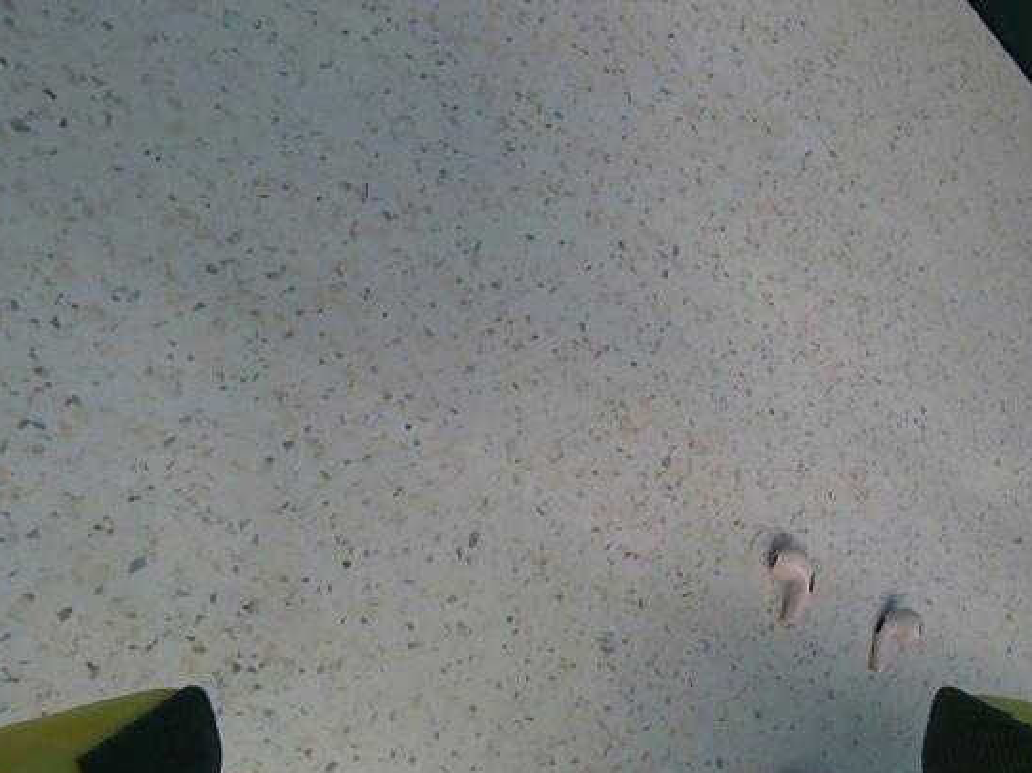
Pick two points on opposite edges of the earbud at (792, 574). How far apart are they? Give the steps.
Real size ≈ 3.0 cm
Edges: (786, 547), (802, 616)
Size in pixels = sqrt((802 - 786)^2 + (616 - 547)^2) = 71 px
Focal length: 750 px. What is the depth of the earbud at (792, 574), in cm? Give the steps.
Depth = focal length * real size / size in pixels = 750 * 3.0 / 71 = 31.7 cm
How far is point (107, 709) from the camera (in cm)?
8.5
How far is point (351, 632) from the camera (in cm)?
21.7
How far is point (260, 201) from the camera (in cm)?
21.3
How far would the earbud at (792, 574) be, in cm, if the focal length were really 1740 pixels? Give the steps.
Depth = focal length * real size / size in pixels = 1740 * 3.0 / 71 = 73.5 cm
